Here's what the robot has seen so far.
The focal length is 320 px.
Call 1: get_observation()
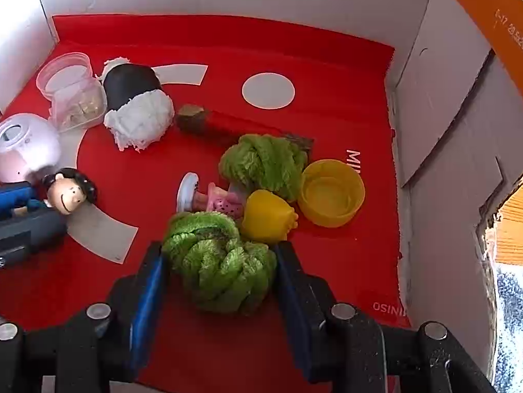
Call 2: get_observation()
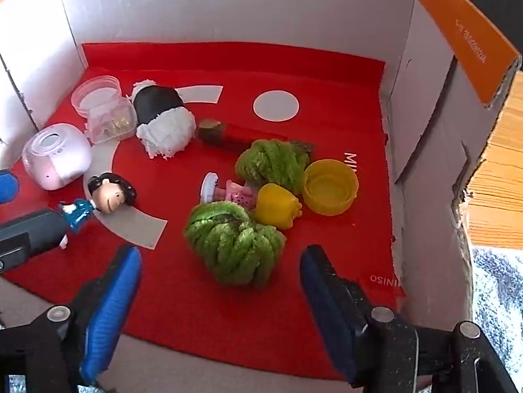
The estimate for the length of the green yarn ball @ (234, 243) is 4.3 centimeters.
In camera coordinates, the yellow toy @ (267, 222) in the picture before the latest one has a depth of 12.0 centimeters.
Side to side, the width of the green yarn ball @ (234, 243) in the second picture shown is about 3.0 centimeters.
